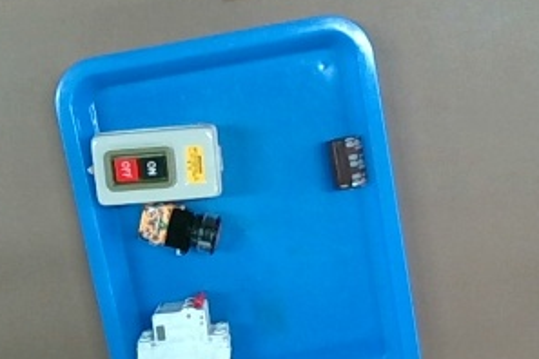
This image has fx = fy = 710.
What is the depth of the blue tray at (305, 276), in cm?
60.3
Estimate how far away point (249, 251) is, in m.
0.62
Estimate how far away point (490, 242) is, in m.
0.63
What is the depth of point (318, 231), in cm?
62.3
